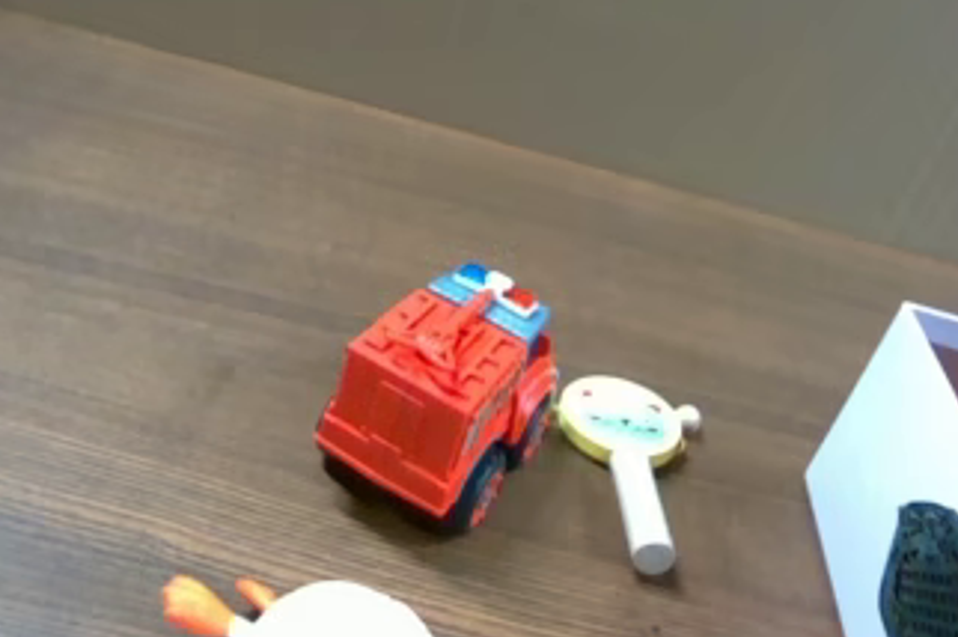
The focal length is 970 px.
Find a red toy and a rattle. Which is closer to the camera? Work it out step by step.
Red toy: pixel (435, 415), depth ≈ 29.7 cm
Rattle: pixel (620, 424), depth ≈ 38.9 cm
Depths: 29.7 < 38.9
Answer: red toy
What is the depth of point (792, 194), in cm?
62.1
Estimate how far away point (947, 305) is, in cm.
57.5
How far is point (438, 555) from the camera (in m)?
0.32
